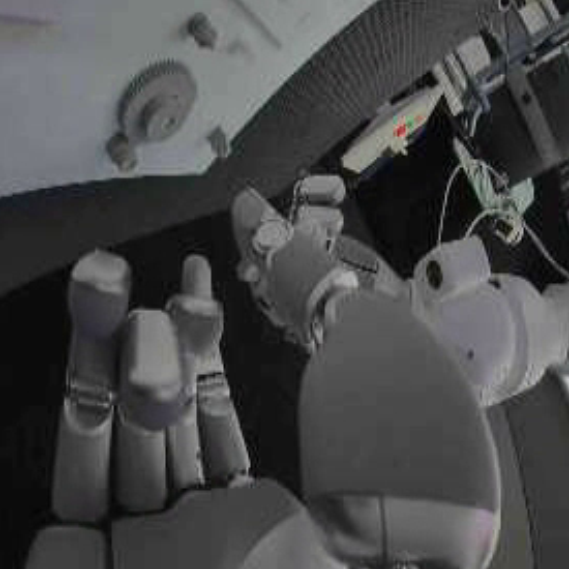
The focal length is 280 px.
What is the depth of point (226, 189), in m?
0.458
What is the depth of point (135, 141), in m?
0.180
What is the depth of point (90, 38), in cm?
9.9
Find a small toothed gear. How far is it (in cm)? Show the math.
Position in the image: (158, 100)
Edge pixels: (134, 141), (179, 62)
Span in pixels = sqrt((179 - 134)**2 + (141 - 62)**2) = 91 px
Real span ~ 5.5 cm
Distance = focal length * real span / span in pixels = 280 * 5.5 / 91 = 16.9 cm
